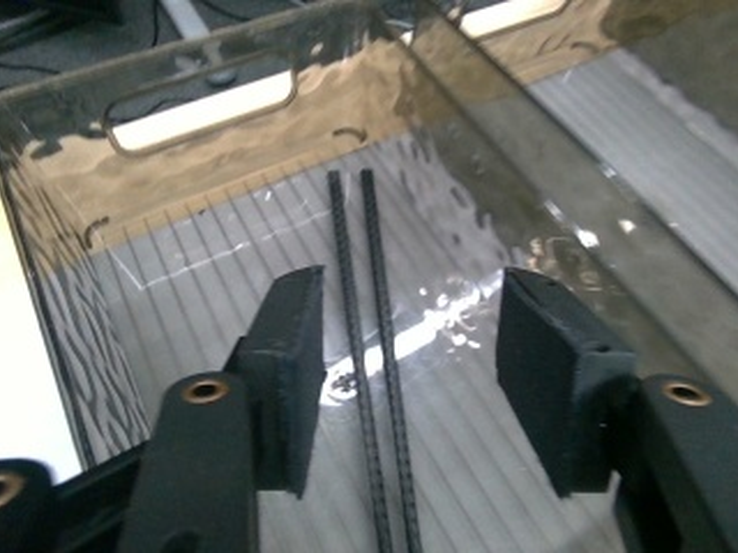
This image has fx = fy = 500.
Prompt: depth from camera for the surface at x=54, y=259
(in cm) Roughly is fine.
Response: I'd say 17 centimeters.

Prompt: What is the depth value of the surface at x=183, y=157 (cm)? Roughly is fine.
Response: Roughly 23 centimeters.

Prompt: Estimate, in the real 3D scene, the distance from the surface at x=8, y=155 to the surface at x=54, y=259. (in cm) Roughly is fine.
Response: Best guess: 4 centimeters.

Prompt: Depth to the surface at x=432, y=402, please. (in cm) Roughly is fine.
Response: Looks like 21 centimeters.

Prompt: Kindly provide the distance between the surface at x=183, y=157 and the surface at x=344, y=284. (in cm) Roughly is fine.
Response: It's about 10 centimeters.

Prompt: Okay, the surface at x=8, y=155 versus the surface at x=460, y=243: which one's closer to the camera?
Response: I'd say the surface at x=8, y=155.

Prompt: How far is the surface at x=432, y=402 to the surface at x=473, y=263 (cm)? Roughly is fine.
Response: The distance is about 6 centimeters.

